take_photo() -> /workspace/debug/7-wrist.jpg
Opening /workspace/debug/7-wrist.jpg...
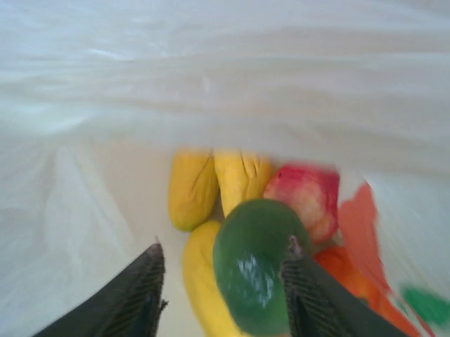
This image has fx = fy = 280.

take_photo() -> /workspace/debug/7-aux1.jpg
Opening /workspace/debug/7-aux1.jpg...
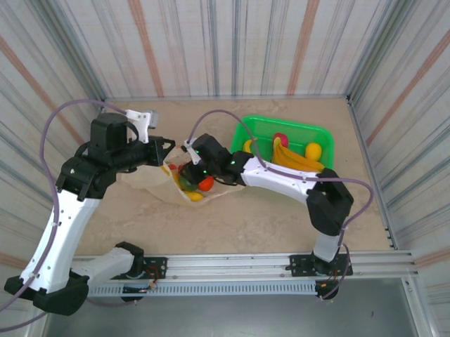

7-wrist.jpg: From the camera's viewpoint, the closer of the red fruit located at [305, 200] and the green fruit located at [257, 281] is the green fruit.
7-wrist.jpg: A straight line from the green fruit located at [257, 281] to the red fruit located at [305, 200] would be 6.9 cm long.
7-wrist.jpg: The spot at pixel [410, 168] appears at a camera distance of 23.1 cm.
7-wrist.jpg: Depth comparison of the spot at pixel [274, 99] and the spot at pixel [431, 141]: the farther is the spot at pixel [274, 99].
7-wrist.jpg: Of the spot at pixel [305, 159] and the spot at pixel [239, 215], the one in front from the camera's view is the spot at pixel [239, 215].
